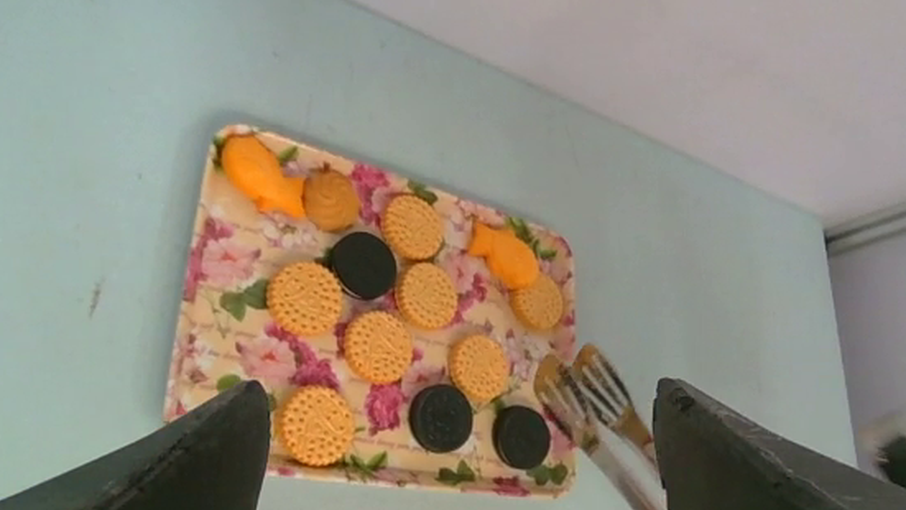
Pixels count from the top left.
Looking at this image, is the black cookie at column 441, row 412 placed to the right or the left of the orange cookie at column 301, row 293?
(a) right
(b) left
-> (a) right
To end up at the black cookie at column 441, row 412, should the floral tray at column 234, row 346 be nudged left or right?
(a) left
(b) right
-> (b) right
Is 30 cm of forward travel too little to carry the fingertips to the point where they line up with the black cookie at column 441, row 412?
(a) Yes
(b) No
-> (b) No
In the image, is the orange cookie at column 301, row 293 up or down from the black cookie at column 441, row 412?
(a) up
(b) down
-> (a) up
